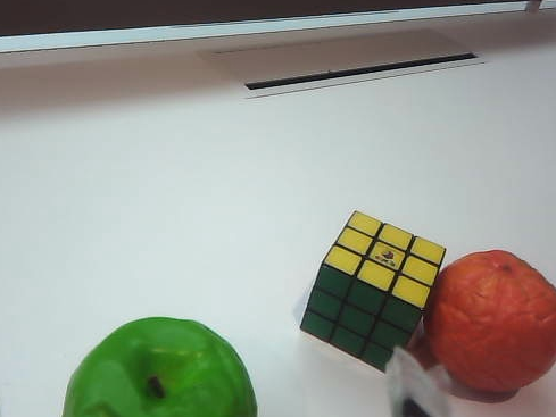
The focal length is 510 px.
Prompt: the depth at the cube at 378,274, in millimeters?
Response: 275 mm.

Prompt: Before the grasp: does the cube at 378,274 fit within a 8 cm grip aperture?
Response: Yes.

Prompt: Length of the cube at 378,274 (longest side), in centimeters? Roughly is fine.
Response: 8 cm.

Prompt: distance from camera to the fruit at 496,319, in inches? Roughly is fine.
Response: 10 in.

